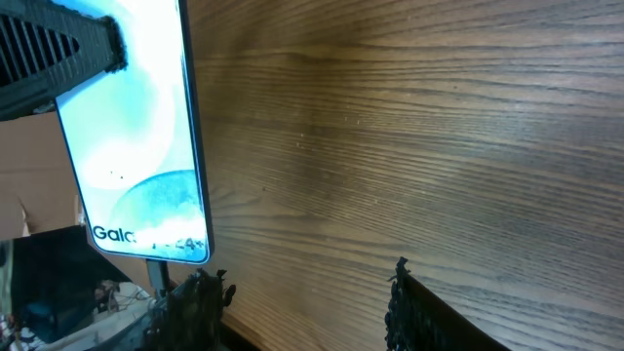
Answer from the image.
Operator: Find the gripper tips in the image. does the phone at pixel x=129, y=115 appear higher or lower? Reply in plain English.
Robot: The phone at pixel x=129, y=115 is higher in the image.
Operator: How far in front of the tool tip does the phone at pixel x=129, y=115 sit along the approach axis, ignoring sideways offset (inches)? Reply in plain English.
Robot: The approach-axis offset between the TCP and the phone at pixel x=129, y=115 is 3.0 in.
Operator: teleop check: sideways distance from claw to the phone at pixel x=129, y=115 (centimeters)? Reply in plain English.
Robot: Lining my fingers up with the phone at pixel x=129, y=115 takes a sideways move of 8.7 cm left.
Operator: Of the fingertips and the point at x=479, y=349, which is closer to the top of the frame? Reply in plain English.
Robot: The fingertips are nearer the top of the frame than the point at x=479, y=349.
